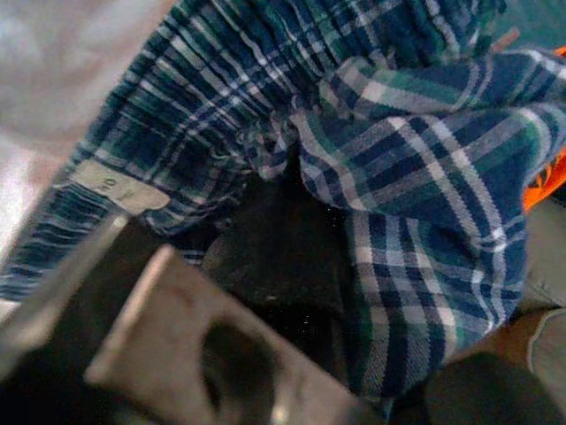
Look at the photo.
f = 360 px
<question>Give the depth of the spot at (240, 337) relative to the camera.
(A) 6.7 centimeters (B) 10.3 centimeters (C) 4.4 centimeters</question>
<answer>A</answer>
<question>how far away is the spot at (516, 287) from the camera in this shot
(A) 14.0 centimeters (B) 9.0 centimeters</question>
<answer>B</answer>
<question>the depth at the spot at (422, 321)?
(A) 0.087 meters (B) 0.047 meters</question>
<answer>A</answer>
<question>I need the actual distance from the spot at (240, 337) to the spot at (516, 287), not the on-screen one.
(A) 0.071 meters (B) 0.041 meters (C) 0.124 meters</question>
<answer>A</answer>
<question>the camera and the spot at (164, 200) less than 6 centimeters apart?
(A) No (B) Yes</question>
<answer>A</answer>
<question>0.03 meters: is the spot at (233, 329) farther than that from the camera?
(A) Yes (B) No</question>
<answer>A</answer>
